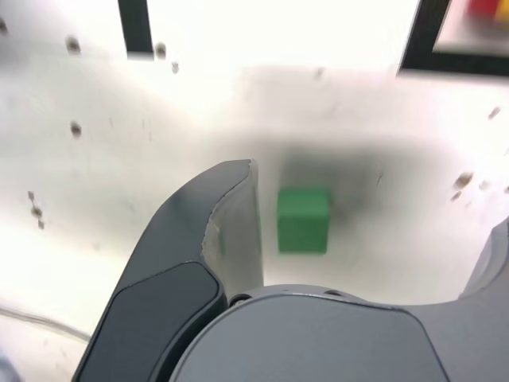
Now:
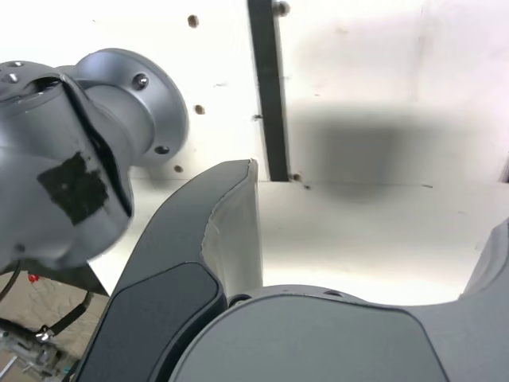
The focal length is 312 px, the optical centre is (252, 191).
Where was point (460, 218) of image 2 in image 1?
[355, 124]
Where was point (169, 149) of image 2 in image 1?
out of view
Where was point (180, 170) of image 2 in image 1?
[3, 28]
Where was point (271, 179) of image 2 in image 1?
[130, 52]
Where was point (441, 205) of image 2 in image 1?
[335, 103]
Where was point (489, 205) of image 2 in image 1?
[386, 105]
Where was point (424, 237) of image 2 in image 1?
[317, 152]
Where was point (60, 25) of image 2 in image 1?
out of view
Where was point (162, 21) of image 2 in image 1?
out of view
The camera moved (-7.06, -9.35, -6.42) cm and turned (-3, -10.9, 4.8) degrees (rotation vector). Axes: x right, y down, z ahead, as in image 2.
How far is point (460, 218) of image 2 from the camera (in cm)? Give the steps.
In image 1: (355, 124)
Lens distortion: small
With the camera's turn undone = (355, 124) rotated by (3, 10.9, -4.8) degrees = (421, 88)
Parallax in y = 88 - 218 = -130 px
Pixels from centre = 88 - 191 = -103 px
Depth = (focal length · move down - pixels from centre · move ahead) / parallax = (312 · (-9.35) - (-103) · (-6.42)) / (-130) = (-2917.2 - 661.26) / (-130) = -3578.46 / (-130) = 27.5 cm
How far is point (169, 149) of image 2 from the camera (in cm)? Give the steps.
In image 1: out of view, so can't triangulate
Depth by eye ≈ 27.9 cm
